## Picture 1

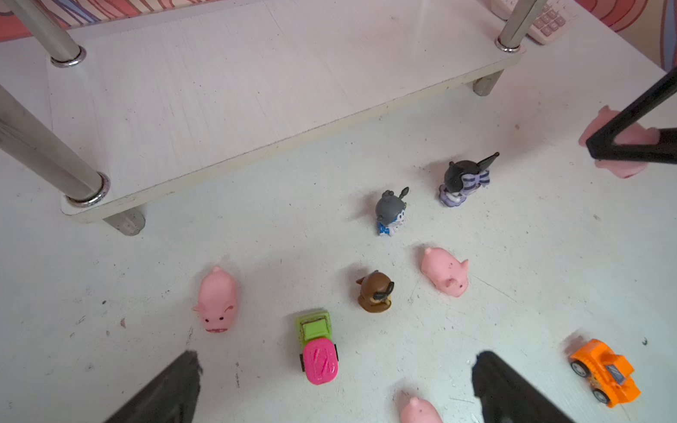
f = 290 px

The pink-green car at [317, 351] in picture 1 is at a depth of 22 centimeters.
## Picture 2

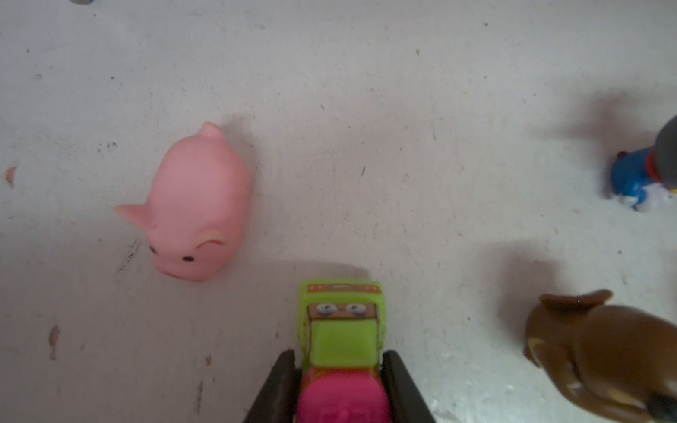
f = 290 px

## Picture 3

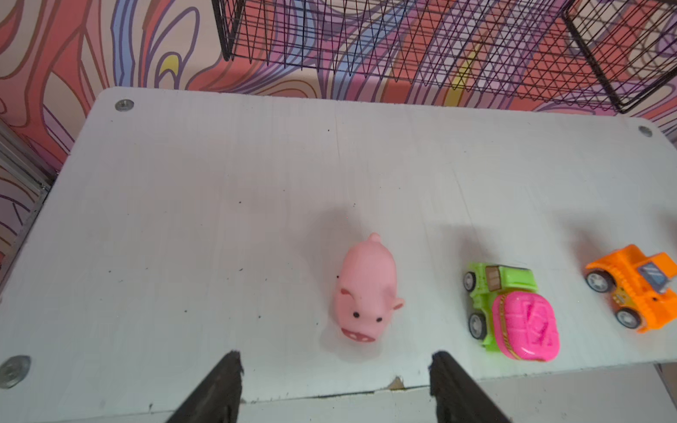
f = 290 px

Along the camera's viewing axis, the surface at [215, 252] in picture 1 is 28 centimeters out.
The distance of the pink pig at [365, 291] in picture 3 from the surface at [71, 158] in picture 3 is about 20 centimeters.
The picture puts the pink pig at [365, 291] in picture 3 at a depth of 14 centimeters.
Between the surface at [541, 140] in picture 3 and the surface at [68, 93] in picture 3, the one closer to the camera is the surface at [541, 140] in picture 3.
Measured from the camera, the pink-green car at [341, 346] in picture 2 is 8 centimeters away.
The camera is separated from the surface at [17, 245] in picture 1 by 27 centimeters.
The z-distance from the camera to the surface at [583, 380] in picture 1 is 26 centimeters.
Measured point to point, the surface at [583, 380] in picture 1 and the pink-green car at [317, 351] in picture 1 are 24 centimeters apart.
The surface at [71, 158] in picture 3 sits 18 centimeters from the camera.
